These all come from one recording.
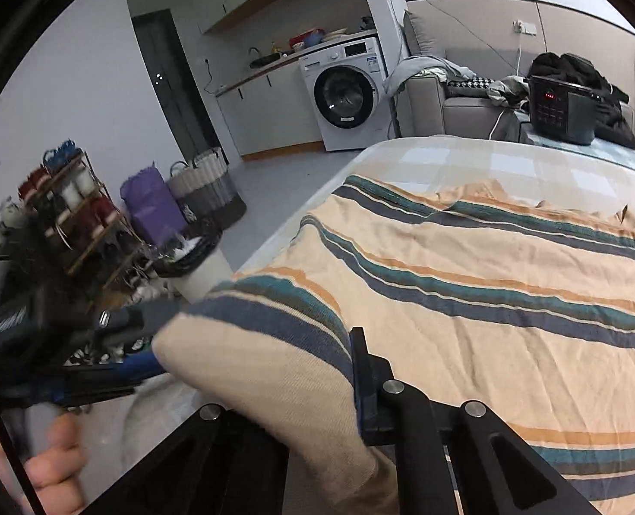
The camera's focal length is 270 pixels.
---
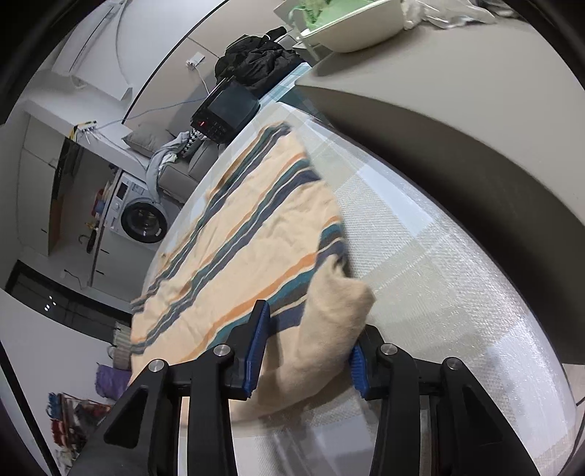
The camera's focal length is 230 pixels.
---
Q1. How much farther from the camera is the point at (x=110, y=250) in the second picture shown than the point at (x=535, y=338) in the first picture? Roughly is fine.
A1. 184 cm

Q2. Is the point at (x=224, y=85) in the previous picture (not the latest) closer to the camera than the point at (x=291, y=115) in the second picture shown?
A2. nope

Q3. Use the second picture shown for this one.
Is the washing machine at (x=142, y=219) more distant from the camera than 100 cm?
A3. yep

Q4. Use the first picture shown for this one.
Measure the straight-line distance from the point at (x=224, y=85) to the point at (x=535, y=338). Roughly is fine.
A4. approx. 343 cm

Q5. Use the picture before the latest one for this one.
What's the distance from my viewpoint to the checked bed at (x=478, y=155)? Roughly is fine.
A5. approx. 34 cm

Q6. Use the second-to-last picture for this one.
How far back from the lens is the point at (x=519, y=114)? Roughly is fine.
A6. approx. 83 cm

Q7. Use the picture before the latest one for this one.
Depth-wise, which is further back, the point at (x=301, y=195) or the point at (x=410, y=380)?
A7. the point at (x=301, y=195)

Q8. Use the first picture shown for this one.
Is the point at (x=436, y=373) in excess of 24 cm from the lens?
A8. nope

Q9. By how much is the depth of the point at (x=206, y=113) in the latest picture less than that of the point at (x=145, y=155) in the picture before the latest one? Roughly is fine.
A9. 68 cm

